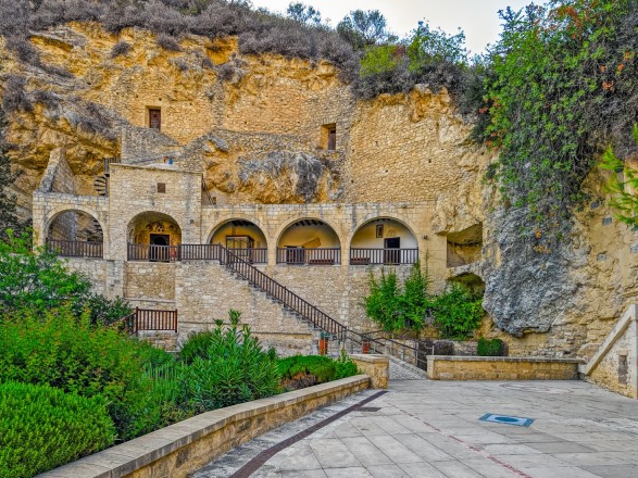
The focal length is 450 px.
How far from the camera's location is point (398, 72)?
904 inches

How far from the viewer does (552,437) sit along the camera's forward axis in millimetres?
4999

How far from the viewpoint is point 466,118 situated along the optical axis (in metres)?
19.6

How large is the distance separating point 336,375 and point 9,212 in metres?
18.5

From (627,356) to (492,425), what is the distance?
17.5 feet

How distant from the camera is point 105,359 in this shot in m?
3.65

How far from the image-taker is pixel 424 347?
1456 cm

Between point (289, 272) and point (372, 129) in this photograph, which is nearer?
point (289, 272)

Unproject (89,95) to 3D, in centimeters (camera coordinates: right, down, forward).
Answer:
(-1225, -770, 2411)

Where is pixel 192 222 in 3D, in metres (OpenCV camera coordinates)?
(-5.67, -0.76, 20.24)

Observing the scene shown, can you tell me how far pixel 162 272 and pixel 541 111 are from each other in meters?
15.2

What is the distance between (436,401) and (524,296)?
7.24 meters

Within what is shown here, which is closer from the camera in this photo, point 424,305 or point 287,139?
point 424,305

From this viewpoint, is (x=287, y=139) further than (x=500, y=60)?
Yes

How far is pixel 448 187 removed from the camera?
19876 mm

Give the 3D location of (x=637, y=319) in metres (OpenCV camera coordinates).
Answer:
(6.19, 1.57, 8.61)

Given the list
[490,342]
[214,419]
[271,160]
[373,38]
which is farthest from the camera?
[373,38]

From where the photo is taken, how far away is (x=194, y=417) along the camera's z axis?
411 cm

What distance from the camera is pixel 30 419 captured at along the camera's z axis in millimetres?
2593

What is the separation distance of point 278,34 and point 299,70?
2.48 meters

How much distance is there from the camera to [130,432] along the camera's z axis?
3.49 m

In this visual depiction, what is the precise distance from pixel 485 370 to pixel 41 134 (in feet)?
72.7

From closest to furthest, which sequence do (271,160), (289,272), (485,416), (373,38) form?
1. (485,416)
2. (289,272)
3. (271,160)
4. (373,38)
